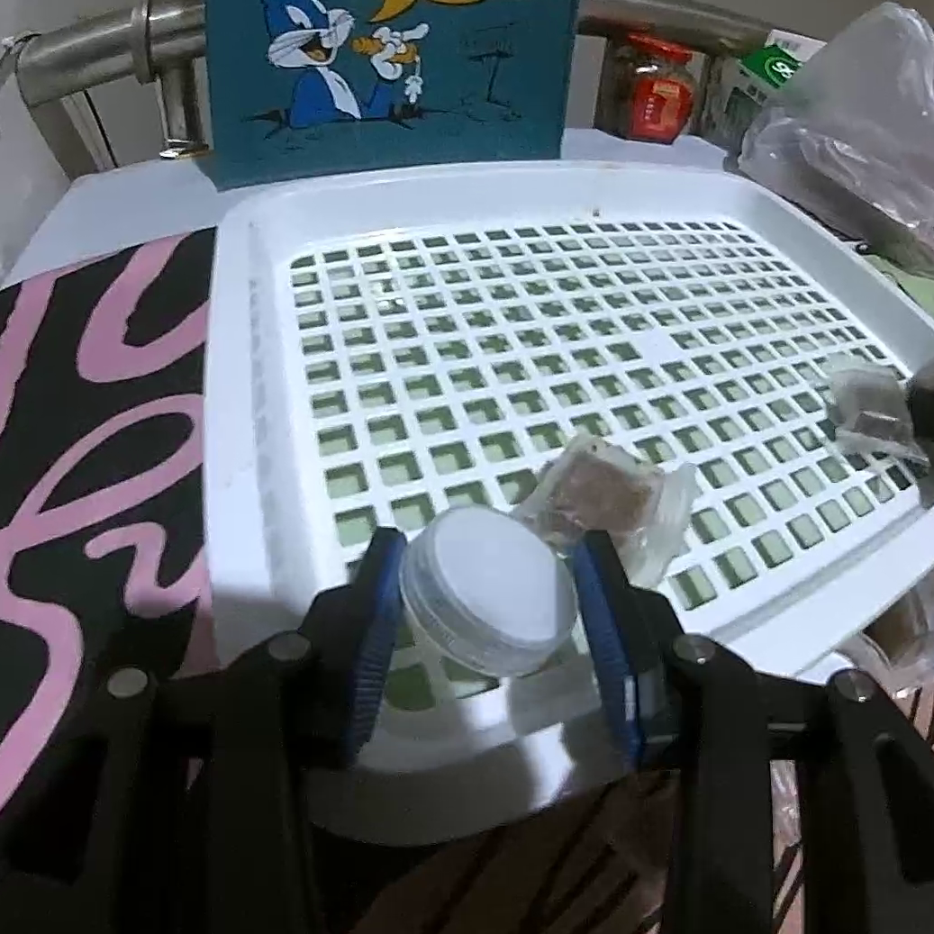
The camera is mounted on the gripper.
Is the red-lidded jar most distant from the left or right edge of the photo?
left

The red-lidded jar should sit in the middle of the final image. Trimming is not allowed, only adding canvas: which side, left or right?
right

